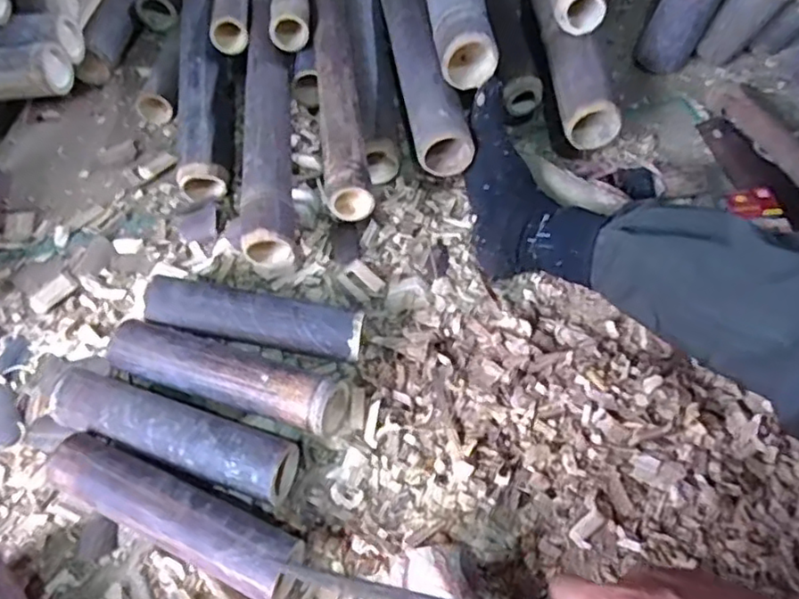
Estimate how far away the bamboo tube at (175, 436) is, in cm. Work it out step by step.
Opposite edges: (53, 386), (294, 478)
Physical size ≈ 26.1 cm
Size in the image = √((294 − 53)² + (478 − 386)²) = 258 px
Focal length ≈ 630 px
Distance from the camera = focal length × physical size ÷ size in the image = 630 × 26.1 ÷ 258 = 63.7 cm
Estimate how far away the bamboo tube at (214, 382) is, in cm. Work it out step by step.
Opposite edges: (111, 339), (349, 417)
Physical size ≈ 26.7 cm
Size in the image = √((349 − 111)² + (417 − 339)²) = 250 px
Distance from the camera = focal length × physical size ÷ size in the image = 630 × 26.7 ÷ 250 = 67.3 cm
